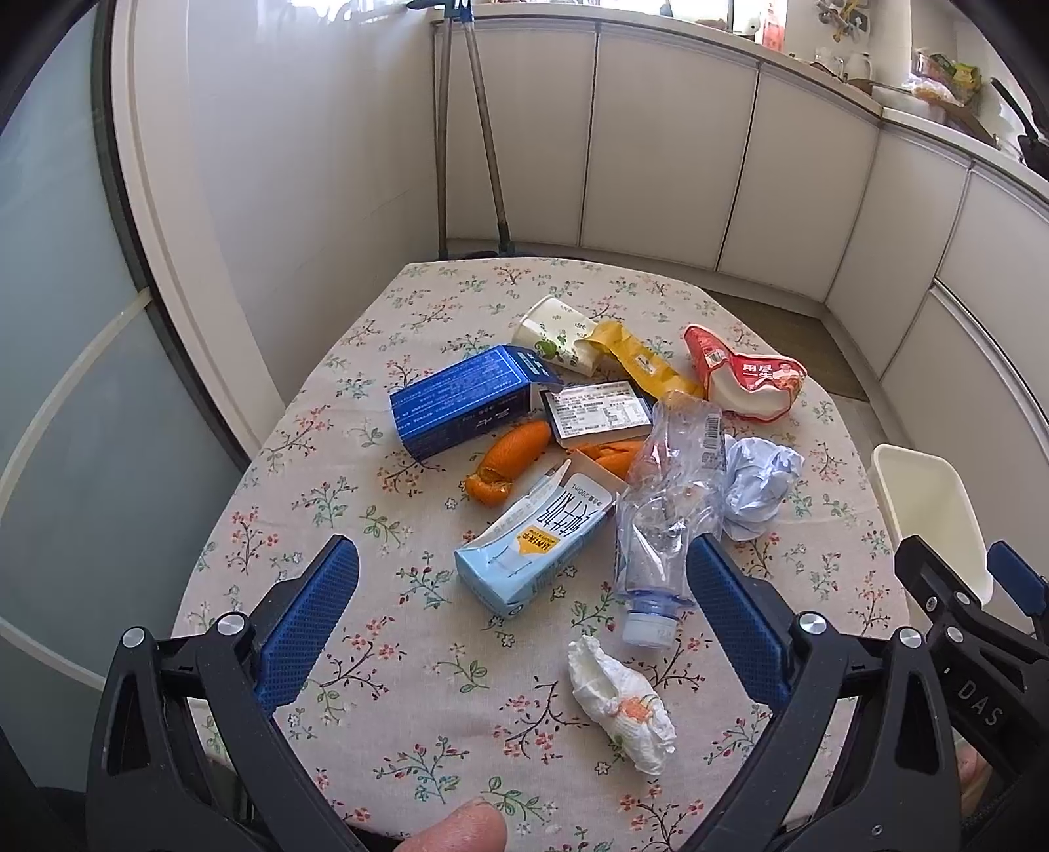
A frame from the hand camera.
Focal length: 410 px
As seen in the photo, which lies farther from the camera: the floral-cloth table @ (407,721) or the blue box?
the blue box
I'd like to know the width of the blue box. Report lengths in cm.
roughly 6 centimeters
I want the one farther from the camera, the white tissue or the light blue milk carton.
the light blue milk carton
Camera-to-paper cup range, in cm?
roughly 40 centimeters
